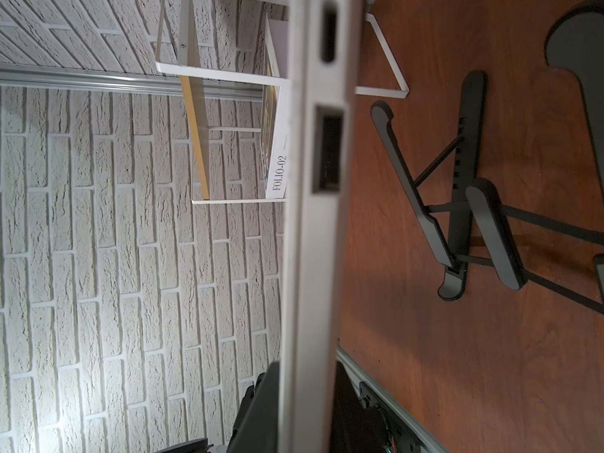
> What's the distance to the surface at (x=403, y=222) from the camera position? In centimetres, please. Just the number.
45.8
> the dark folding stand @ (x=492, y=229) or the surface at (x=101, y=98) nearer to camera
dark folding stand @ (x=492, y=229)
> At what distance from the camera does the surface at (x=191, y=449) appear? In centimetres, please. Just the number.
43.2
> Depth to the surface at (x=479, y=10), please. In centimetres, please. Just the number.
29.8
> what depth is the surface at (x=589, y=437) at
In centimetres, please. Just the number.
22.3
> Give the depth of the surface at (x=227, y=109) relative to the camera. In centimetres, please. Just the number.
81.7
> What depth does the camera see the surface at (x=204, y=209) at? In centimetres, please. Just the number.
77.0
